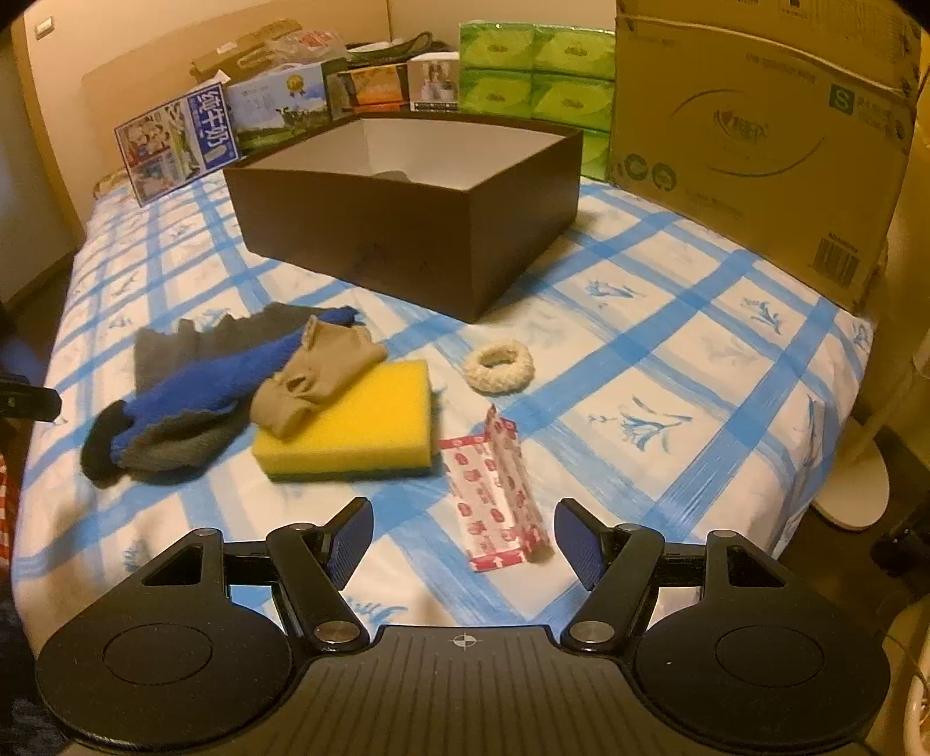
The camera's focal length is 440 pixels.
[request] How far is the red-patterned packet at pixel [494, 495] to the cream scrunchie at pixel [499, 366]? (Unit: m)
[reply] About 0.106m, straight-line.
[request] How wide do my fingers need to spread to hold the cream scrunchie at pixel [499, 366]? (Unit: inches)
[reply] It's about 2.0in across.
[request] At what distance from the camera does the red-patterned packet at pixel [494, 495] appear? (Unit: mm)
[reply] The camera is 250mm from the red-patterned packet at pixel [494, 495].
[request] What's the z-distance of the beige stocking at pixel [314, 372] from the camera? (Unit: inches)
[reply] Maybe 10.2in.
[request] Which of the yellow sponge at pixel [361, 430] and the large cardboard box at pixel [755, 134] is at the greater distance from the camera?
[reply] The large cardboard box is further.
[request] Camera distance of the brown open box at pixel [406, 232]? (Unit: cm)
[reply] It's roughly 32.1cm from the lens.
